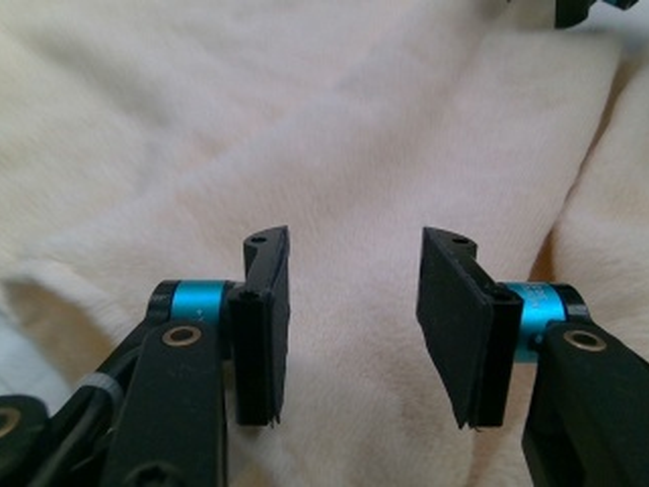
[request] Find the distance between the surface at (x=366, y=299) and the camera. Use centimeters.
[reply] roughly 15.7 cm
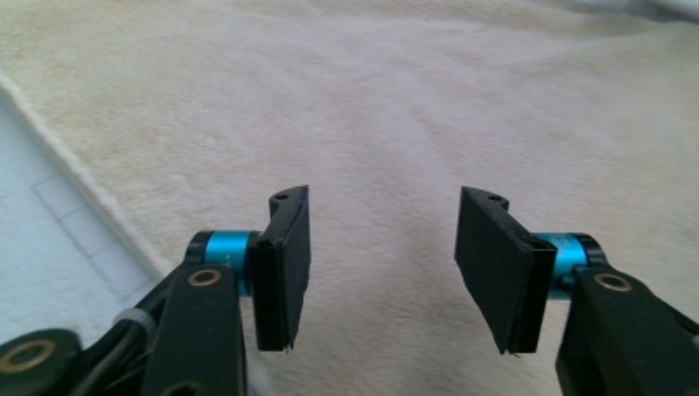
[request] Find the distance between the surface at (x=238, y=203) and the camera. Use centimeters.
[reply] roughly 14.4 cm
